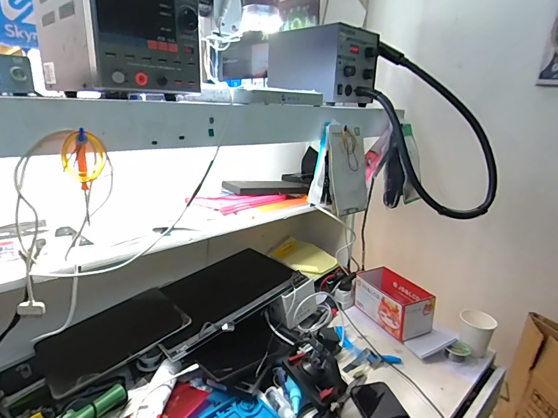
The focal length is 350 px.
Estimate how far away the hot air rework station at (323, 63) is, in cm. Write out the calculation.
Endpoints: (268, 63), (376, 63)
True size ≈ 25.9 cm
Size in pixels = 376 − 268 = 108 px
Depth = focal length × true size ÷ size in pixels = 350 × 25.9 ÷ 108 = 83.9 cm
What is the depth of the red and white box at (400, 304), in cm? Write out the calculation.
Endpoints: (355, 281), (432, 326)
True size ≈ 22.1 cm
Size in pixels = √((432 − 355)² + (326 − 281)²) = 89 px
Depth = focal length × true size ÷ size in pixels = 350 × 22.1 ÷ 89 = 86.9 cm
